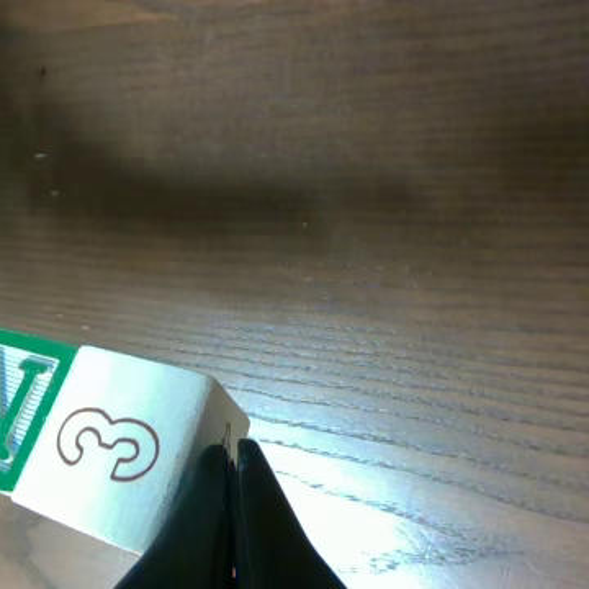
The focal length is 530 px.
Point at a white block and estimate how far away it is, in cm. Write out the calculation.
Pixel: (144, 411)
Endpoints: (96, 536), (174, 366)
Span in the image = sqrt((174 - 96)**2 + (536 - 366)**2) = 187 px
Physical span ~ 3.0 cm
Depth = focal length * physical span / span in the image = 530 * 3.0 / 187 = 8.5 cm
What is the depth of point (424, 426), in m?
0.18
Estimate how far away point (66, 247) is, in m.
0.22
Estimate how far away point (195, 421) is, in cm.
8.9
